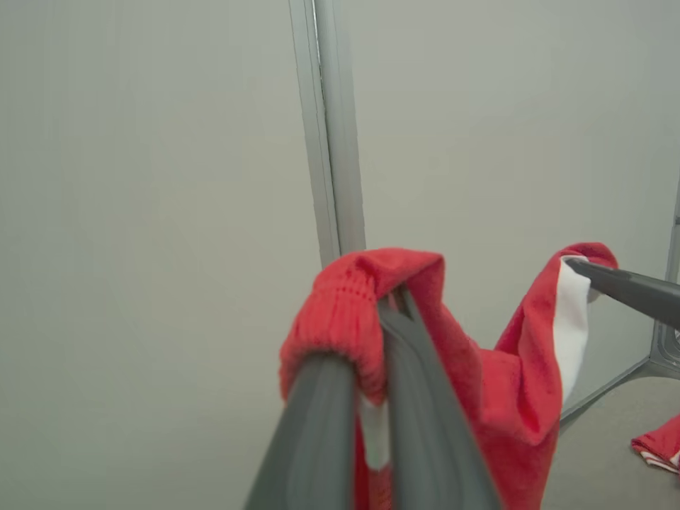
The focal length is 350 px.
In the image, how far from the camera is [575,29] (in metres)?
0.520

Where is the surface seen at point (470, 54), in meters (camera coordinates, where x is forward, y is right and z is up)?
(0.463, 0.183, 0.282)

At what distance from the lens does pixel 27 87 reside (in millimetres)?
313

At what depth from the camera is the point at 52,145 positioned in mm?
328

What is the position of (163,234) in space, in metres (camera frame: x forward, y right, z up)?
(0.376, -0.181, 0.021)

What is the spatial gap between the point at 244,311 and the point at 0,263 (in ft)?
0.727

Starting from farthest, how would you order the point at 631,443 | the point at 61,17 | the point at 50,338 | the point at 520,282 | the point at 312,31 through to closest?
the point at 520,282 → the point at 631,443 → the point at 312,31 → the point at 50,338 → the point at 61,17

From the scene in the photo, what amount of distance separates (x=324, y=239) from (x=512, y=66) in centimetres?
38.9

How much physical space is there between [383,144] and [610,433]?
0.560m

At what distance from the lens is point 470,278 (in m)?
0.554

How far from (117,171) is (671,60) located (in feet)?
3.336

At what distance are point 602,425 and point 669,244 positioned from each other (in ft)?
1.863

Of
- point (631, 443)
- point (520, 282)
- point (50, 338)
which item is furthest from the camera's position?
point (520, 282)

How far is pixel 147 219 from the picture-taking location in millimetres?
368

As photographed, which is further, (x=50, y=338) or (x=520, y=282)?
(x=520, y=282)

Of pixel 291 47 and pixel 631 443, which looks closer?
pixel 291 47

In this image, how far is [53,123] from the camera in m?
0.325

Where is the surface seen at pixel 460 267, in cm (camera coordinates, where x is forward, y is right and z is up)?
(54.1, 19.2, -2.1)

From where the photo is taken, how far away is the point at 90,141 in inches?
13.29

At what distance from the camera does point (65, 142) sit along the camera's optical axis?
33.1 centimetres

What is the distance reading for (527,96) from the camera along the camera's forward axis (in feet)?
1.691

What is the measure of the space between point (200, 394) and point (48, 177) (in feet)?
0.890

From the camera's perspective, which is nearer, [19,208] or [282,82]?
[19,208]
